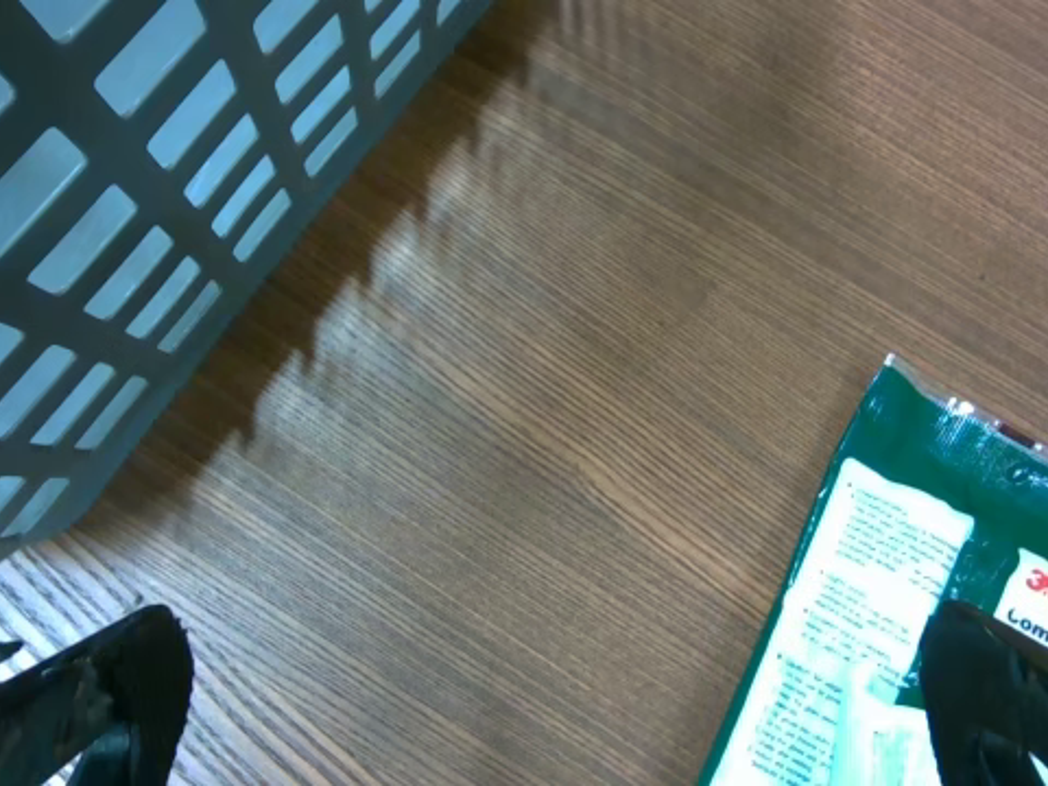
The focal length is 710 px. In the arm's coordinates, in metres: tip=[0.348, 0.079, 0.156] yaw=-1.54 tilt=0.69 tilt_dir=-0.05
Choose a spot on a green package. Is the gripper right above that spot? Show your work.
Green package: pixel (959, 514)
Going straight down, the gripper lands at: (525, 590)
Gap right in the image: about 0.161 m
Gap up in the image: about 0.029 m
Image right, in the arm's axes = (cos(yaw), sin(yaw)) = (cos(-1.54), sin(-1.54)) = (0.031, -1.000)
Image up, in the arm's axes = (-sin(yaw), cos(yaw)) = (1.000, 0.031)
Move = gap right * image right + gap up * image up = 0.161 * (0.031, -1.000) + 0.029 * (1.000, 0.031) = (0.034, -0.160) m
Target = tip + move = (0.348, 0.079) + (0.034, -0.160) = (0.382, -0.081) m
Length of the move = sqrt(0.034^2 + (-0.160)^2) = 0.164 m
Lined up (within 0.02 m)? 0.164 >= 0.02, so no
